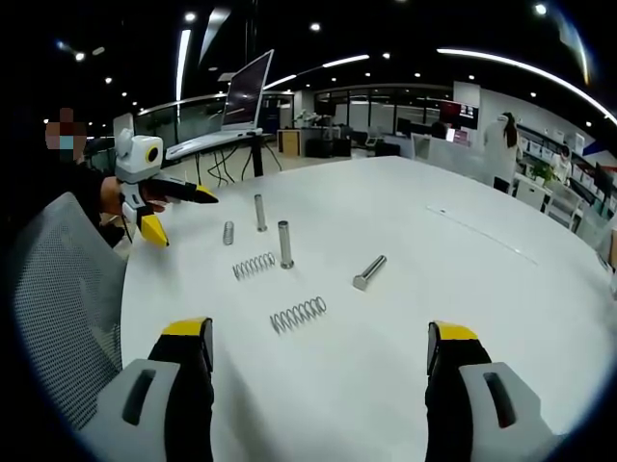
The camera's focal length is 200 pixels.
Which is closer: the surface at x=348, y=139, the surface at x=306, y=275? surface at x=306, y=275
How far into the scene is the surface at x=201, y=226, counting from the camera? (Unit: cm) 33.9
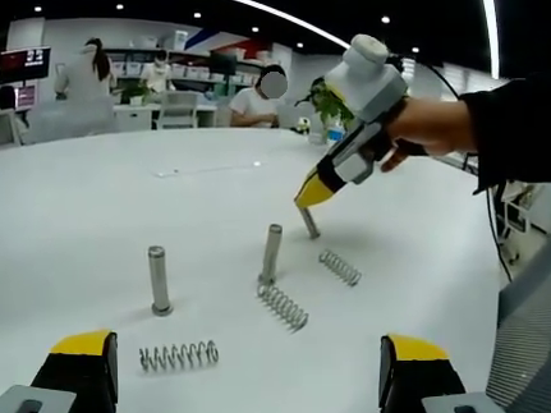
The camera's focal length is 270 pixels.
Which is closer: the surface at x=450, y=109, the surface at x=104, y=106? surface at x=450, y=109
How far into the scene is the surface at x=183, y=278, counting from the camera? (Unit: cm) 23.5
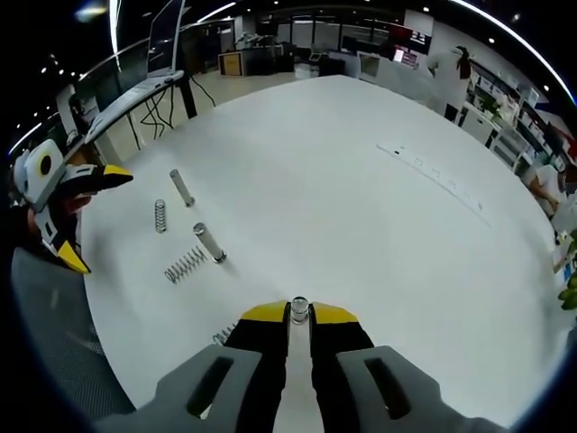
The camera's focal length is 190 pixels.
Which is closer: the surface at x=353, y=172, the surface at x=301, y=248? surface at x=301, y=248
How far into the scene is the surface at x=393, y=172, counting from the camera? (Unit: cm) 28.8
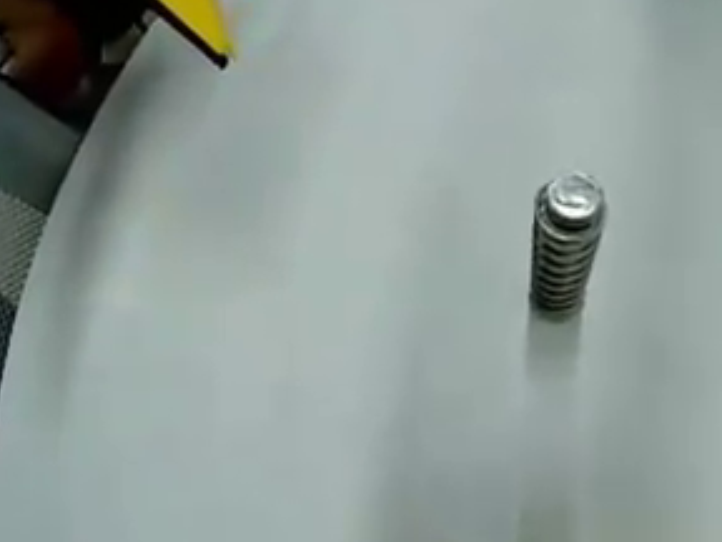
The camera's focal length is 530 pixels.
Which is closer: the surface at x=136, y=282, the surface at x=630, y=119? surface at x=630, y=119
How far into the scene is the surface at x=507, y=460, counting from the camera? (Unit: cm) 13.7
